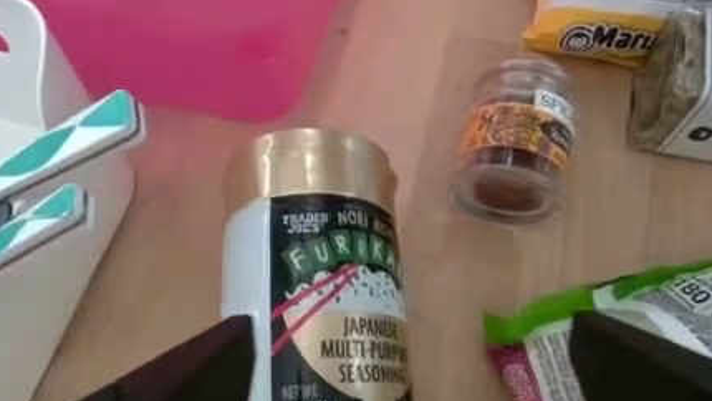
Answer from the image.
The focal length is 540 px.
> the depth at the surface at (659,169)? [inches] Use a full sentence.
Along the camera's viewing axis, the surface at (659,169) is 8.6 in out.
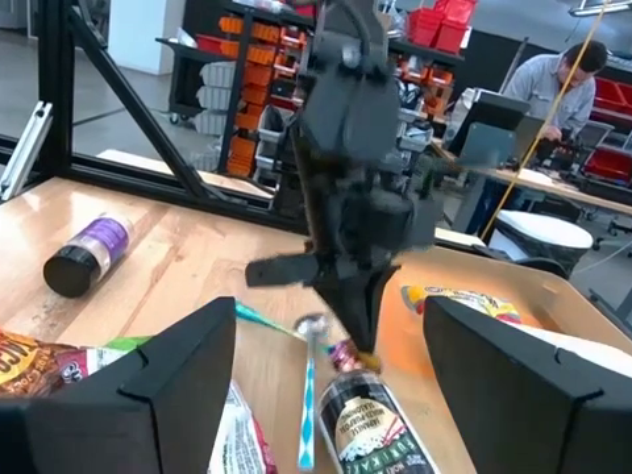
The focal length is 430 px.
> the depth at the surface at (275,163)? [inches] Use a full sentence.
Along the camera's viewing axis, the surface at (275,163) is 25.4 in out.
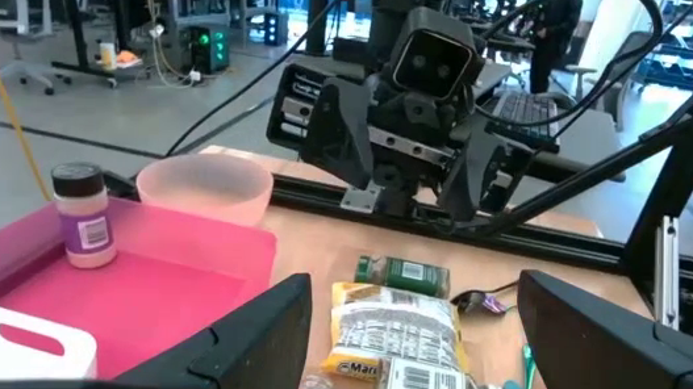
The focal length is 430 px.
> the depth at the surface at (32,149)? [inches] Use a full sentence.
Along the camera's viewing axis, the surface at (32,149) is 104.0 in out.
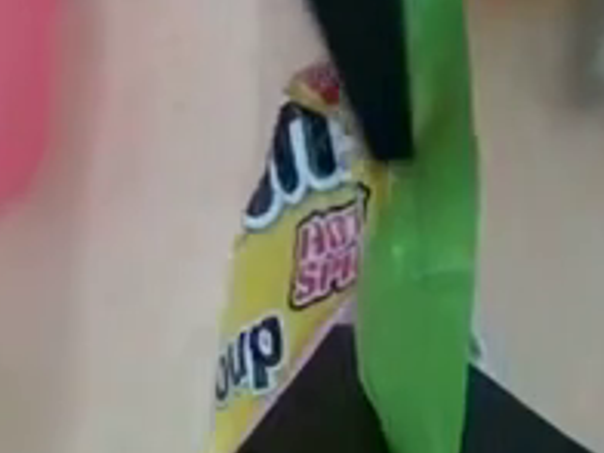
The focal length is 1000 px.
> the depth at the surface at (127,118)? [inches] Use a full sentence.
Along the camera's viewing axis, the surface at (127,118) is 10.9 in out.
